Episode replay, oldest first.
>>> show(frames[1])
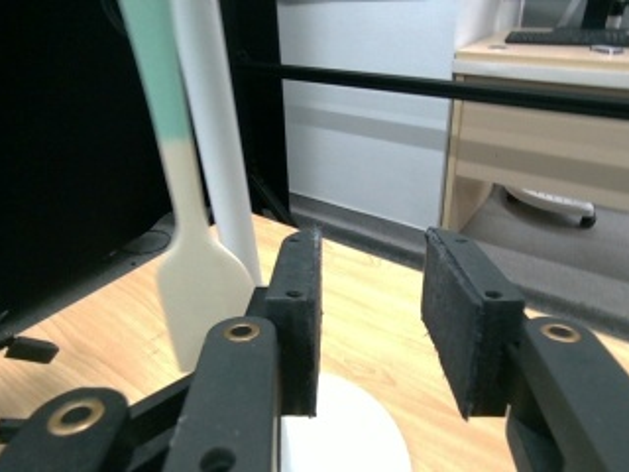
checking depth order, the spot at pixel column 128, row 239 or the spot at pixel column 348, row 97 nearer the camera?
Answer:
spot at pixel column 348, row 97
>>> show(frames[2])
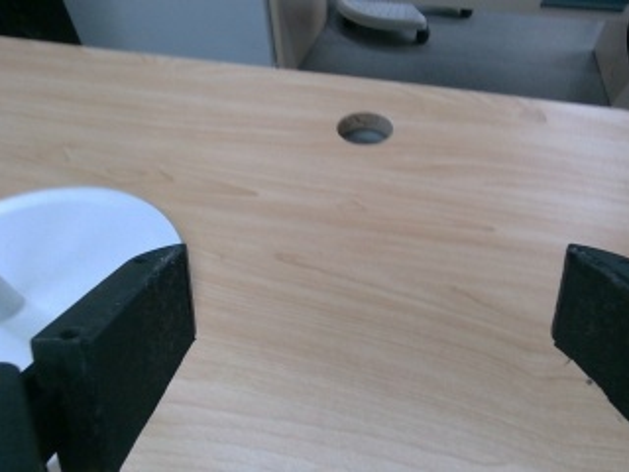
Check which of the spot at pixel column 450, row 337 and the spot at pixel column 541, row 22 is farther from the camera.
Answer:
spot at pixel column 541, row 22
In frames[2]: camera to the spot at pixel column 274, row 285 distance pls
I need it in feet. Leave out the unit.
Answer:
0.9
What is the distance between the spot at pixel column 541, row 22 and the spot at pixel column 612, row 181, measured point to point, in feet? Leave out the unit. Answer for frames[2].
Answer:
6.6
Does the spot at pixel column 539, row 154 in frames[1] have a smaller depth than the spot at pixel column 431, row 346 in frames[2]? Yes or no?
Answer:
No.
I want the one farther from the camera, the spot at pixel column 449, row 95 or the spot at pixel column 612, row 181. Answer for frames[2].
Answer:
spot at pixel column 449, row 95
